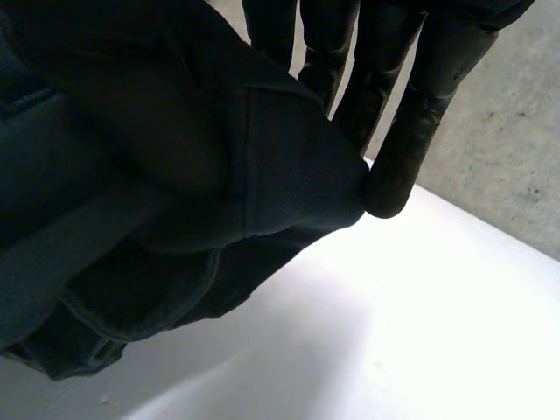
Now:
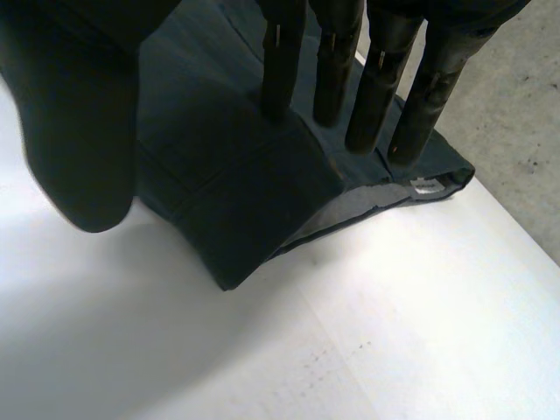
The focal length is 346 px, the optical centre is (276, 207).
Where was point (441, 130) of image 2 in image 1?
[426, 184]
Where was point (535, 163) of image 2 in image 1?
[536, 190]
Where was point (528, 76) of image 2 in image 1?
[492, 112]
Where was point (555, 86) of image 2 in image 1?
[522, 114]
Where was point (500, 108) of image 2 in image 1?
[478, 148]
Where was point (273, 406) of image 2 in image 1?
out of view
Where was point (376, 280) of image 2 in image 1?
out of view
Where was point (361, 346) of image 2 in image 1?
out of view
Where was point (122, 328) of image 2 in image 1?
out of view
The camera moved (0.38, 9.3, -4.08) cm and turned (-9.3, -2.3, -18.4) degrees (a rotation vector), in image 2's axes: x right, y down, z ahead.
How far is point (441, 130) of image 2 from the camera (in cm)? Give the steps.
In image 1: (426, 184)
Lens distortion: small
With the camera's turn undone = (426, 184) rotated by (9.3, 2.3, 18.4) degrees = (453, 180)
Parallax in y = 180 - 130 = 50 px
Pixels from centre = 180 - 207 = -27 px
Depth = (focal length × move down - pixels from centre × move ahead) / parallax = (346 × 9.3 - (-27) × (-4.08)) / 50 = (3217.8 - 110.16) / 50 = 3107.64 / 50 = 62.2 cm
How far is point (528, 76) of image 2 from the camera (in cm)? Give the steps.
In image 1: (492, 112)
Lens distortion: small
With the camera's turn undone = (492, 112) rotated by (9.3, 2.3, 18.4) degrees = (551, 129)
Parallax in y = 129 - 76 = 53 px
Pixels from centre = 129 - 207 = -78 px
Depth = (focal length × move down - pixels from centre × move ahead) / parallax = (346 × 9.3 - (-78) × (-4.08)) / 53 = (3217.8 - 318.24) / 53 = 2899.56 / 53 = 54.7 cm
